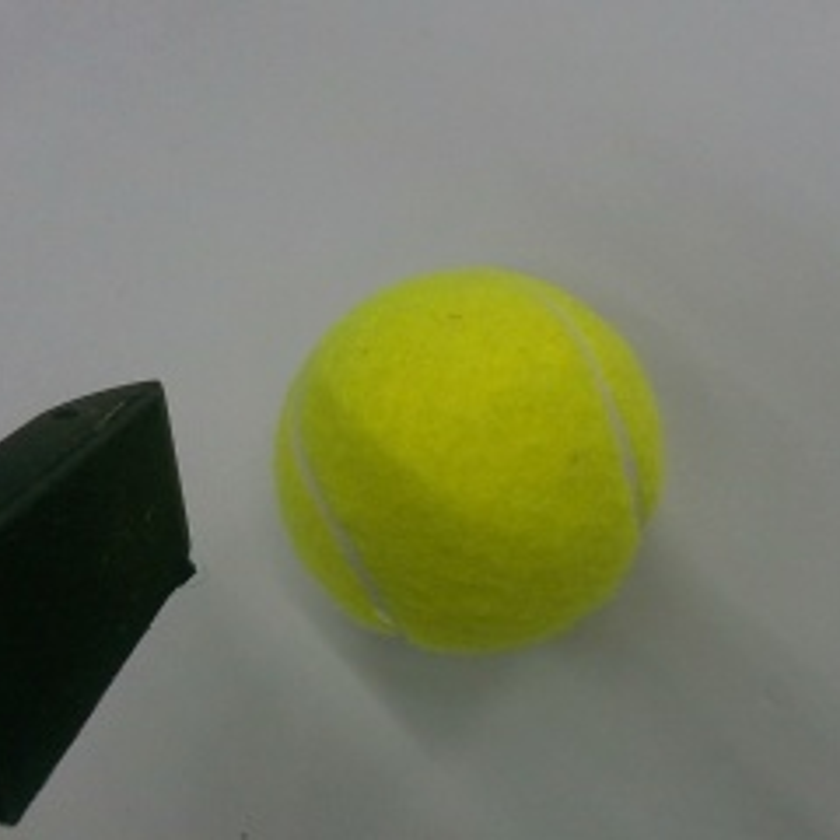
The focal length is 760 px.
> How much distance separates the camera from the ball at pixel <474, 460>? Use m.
0.106 metres
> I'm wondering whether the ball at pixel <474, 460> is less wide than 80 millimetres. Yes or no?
yes
